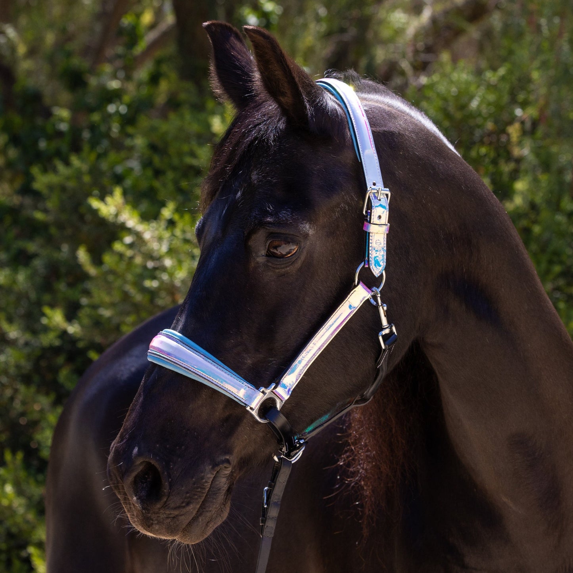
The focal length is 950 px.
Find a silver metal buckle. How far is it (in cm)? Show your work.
Location: (263, 399)
Edge pixels: (254, 416), (275, 384)
Span in pixels = sqrt((275 - 254)**2 + (416 - 384)**2) = 38 px
True span ~ 5.0 cm
Depth = focal length * true span / span in pixels = 950 * 5.0 / 38 = 125.0 cm
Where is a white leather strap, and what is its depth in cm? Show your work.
Location: (368, 170)
Edge pixels: (346, 84), (382, 271)
Span in pixels = sqrt((382 - 346)**2 + (271 - 84)**2) = 190 px
True span ~ 25.2 cm
Depth = focal length * true span / span in pixels = 950 * 25.2 / 190 = 126.0 cm
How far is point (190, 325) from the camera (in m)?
1.227
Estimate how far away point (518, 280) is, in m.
1.334
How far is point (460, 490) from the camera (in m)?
1.389
